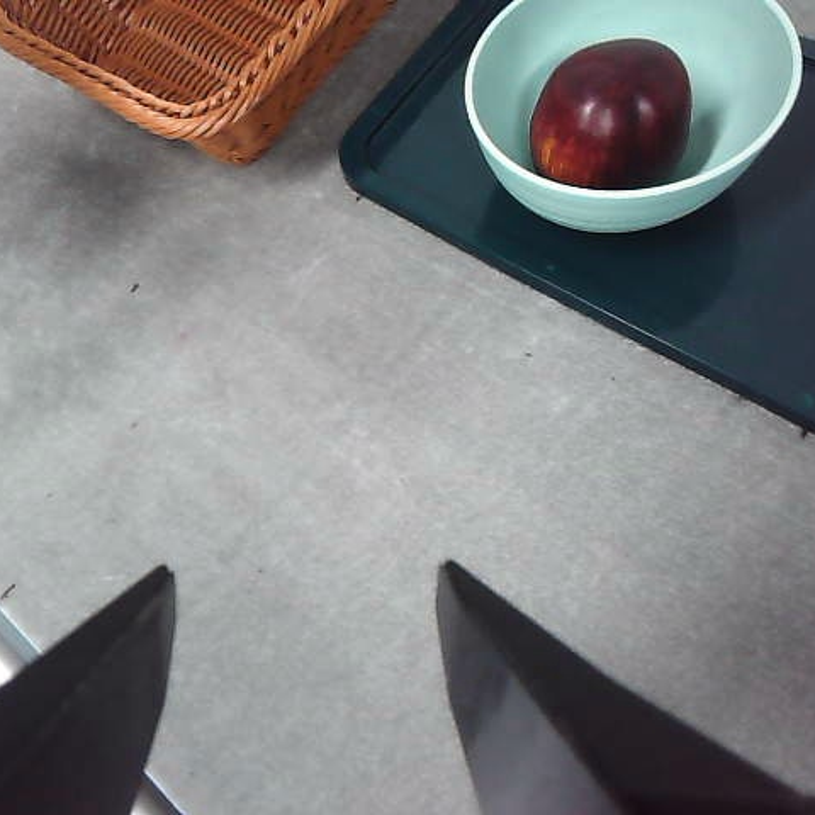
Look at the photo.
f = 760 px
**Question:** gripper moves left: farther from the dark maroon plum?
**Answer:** yes

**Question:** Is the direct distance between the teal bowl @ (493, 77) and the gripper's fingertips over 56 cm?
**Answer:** no

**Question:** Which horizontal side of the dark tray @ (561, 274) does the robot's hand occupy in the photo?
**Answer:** left

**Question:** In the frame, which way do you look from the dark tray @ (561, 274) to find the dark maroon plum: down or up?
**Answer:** up

